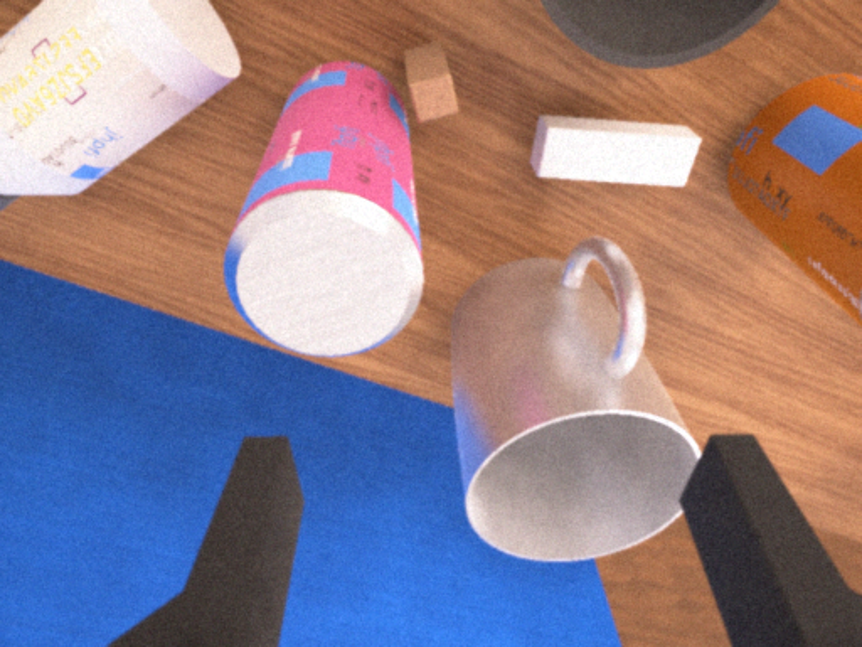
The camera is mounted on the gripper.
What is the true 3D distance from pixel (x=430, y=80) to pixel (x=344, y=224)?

8.8 cm

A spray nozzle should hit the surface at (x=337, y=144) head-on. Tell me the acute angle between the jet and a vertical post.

90 degrees

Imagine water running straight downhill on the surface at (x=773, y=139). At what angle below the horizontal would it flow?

90 degrees

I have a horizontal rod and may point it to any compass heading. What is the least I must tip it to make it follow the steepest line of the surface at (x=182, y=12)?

90 degrees

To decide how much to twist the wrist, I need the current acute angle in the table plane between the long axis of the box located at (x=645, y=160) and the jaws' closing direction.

6 degrees

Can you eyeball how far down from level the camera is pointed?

53 degrees

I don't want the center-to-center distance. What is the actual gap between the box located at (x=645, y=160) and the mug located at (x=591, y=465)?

2.5 cm

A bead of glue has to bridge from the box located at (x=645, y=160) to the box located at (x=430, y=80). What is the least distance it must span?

4.6 cm

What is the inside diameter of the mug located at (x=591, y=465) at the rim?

9.5 cm

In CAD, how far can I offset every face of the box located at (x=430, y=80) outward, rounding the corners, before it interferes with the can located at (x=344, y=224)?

0.7 cm

